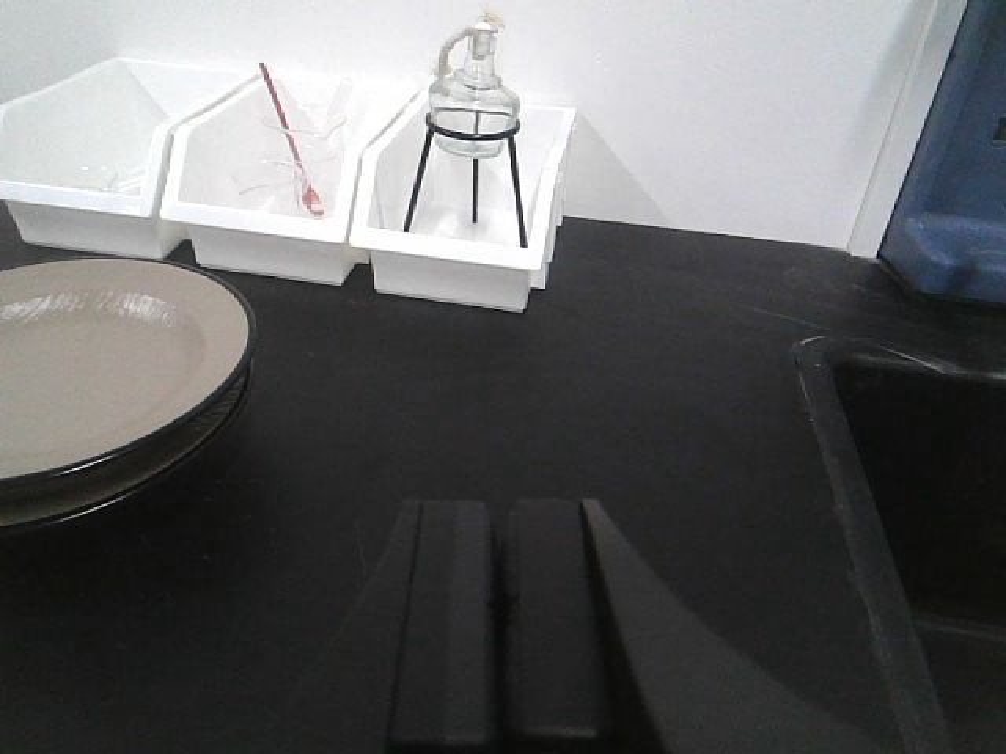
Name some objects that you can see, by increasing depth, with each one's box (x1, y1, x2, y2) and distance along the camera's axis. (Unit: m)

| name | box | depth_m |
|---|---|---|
| beige plate | [0, 375, 248, 534] | 0.369 |
| beige plate | [0, 259, 252, 482] | 0.479 |
| white plastic bin | [351, 96, 575, 311] | 0.607 |
| glass dispenser | [429, 16, 520, 159] | 0.634 |
| white plastic bin | [162, 72, 415, 284] | 0.643 |
| black sink | [797, 338, 1006, 754] | 0.648 |
| blue plastic container | [880, 0, 1006, 303] | 0.715 |
| white plastic bin | [0, 58, 250, 258] | 0.746 |
| red stirring stick | [259, 63, 324, 217] | 0.760 |

